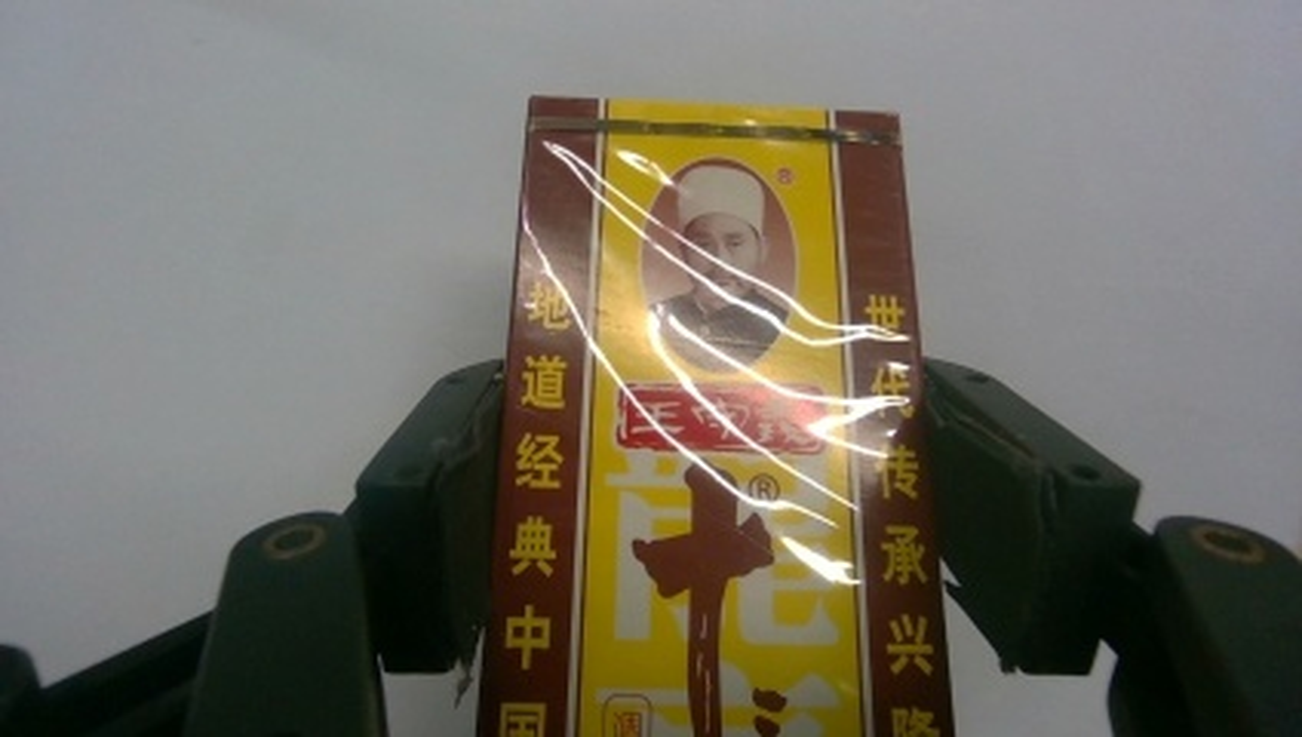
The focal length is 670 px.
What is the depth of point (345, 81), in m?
0.178
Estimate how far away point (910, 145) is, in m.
0.176
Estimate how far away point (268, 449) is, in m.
0.145
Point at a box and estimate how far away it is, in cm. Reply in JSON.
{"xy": [717, 557], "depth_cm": 8.0}
